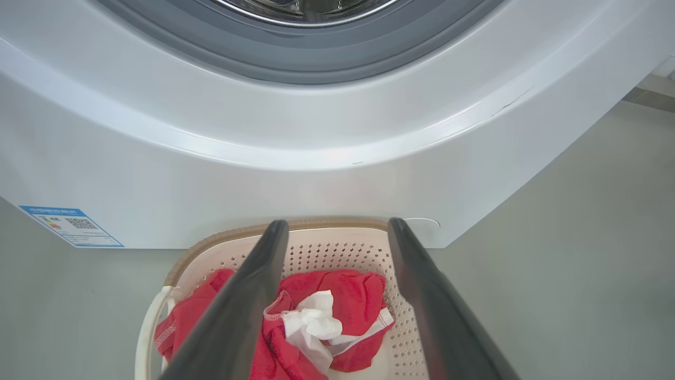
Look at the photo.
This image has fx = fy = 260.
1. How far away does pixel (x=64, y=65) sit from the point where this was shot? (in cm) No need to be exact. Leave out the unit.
18
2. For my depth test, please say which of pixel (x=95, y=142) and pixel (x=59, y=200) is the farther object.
pixel (x=59, y=200)
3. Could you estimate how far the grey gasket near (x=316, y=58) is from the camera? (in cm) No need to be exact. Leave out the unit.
19
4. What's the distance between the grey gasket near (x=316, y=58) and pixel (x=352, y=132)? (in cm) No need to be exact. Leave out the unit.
7
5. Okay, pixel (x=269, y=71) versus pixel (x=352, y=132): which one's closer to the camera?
pixel (x=269, y=71)
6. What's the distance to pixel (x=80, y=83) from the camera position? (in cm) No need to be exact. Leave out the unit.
20
